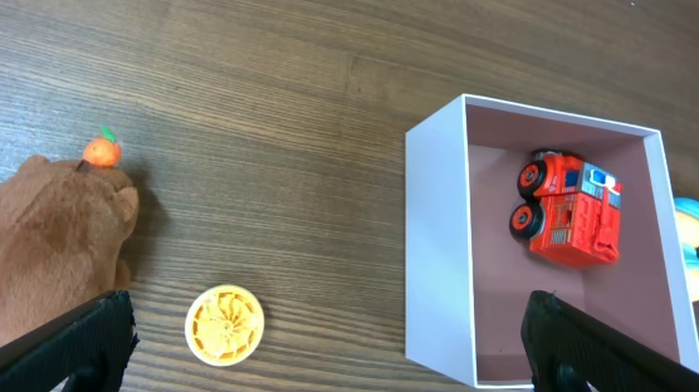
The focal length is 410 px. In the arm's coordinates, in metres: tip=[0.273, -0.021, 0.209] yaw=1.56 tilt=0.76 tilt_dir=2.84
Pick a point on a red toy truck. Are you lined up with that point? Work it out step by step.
Red toy truck: at (565, 217)
Going straight down, the gripper lands at: (248, 288)
Offset right in the image ~ 0.254 m
Offset up in the image ~ 0.058 m
Image right, in the arm's axes = (cos(yaw), sin(yaw)) = (cos(1.56), sin(1.56)) = (0.011, 1.000)
Image up, in the arm's axes = (-sin(yaw), cos(yaw)) = (-1.000, 0.011)
Move = offset right * image right + offset up * image up = 0.254 * (0.011, 1.000) + 0.058 * (-1.000, 0.011) = (-0.055, 0.255) m
New position = tip + move = (0.273, -0.021) + (-0.055, 0.255) = (0.218, 0.234) m
Length of the move = sqrt((-0.055)**2 + 0.255**2) = 0.261 m
Lined up (within 0.02 m)? 0.261 >= 0.02, so no
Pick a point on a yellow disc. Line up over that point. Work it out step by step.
Yellow disc: at (224, 324)
Going straight down, the gripper lands at: (248, 288)
Offset right in the image ~ -0.016 m
Offset up in the image ~ -0.023 m
Image right, in the arm's axes = (cos(yaw), sin(yaw)) = (cos(1.56), sin(1.56)) = (0.011, 1.000)
Image up, in the arm's axes = (-sin(yaw), cos(yaw)) = (-1.000, 0.011)
Move = offset right * image right + offset up * image up = -0.016 * (0.011, 1.000) + (-0.023) * (-1.000, 0.011) = (0.023, -0.016) m
New position = tip + move = (0.273, -0.021) + (0.023, -0.016) = (0.296, -0.037) m
Length of the move = sqrt(0.023**2 + (-0.016)**2) = 0.028 m
Lined up to begin with (within 0.02 m)? 0.028 >= 0.02, so no
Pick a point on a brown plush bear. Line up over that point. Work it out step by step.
Brown plush bear: at (29, 261)
Going straight down, the gripper lands at: (248, 288)
Offset right in the image ~ -0.114 m
Offset up in the image ~ 0.014 m
Image right, in the arm's axes = (cos(yaw), sin(yaw)) = (cos(1.56), sin(1.56)) = (0.011, 1.000)
Image up, in the arm's axes = (-sin(yaw), cos(yaw)) = (-1.000, 0.011)
Move = offset right * image right + offset up * image up = -0.114 * (0.011, 1.000) + 0.014 * (-1.000, 0.011) = (-0.015, -0.114) m
New position = tip + move = (0.273, -0.021) + (-0.015, -0.114) = (0.258, -0.135) m
Length of the move = sqrt((-0.015)**2 + (-0.114)**2) = 0.115 m
Lined up to begin with (within 0.02 m)? 0.115 >= 0.02, so no
